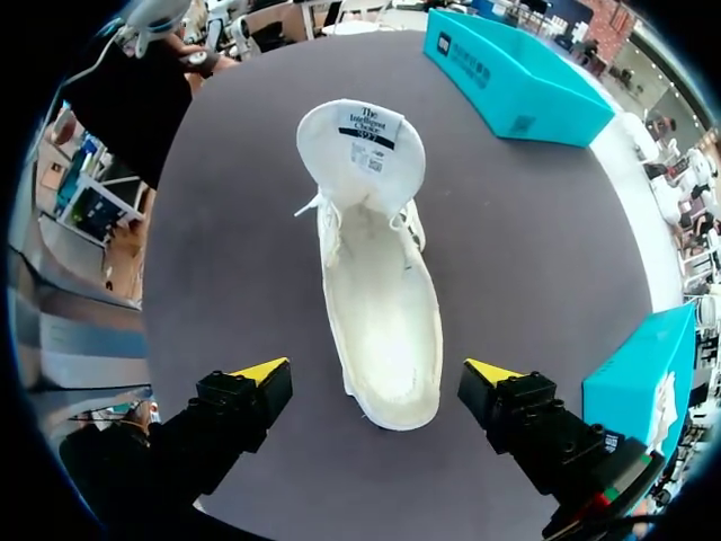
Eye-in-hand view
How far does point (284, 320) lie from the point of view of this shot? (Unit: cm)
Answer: Approximately 24.5 centimetres.
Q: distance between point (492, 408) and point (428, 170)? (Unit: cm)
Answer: Approximately 29.4 centimetres.
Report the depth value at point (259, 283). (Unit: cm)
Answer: Approximately 25.5 centimetres.
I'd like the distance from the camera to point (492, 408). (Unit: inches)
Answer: Approximately 2.7 inches.
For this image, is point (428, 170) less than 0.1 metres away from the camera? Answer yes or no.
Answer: No.
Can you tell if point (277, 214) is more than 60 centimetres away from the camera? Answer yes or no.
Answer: No.
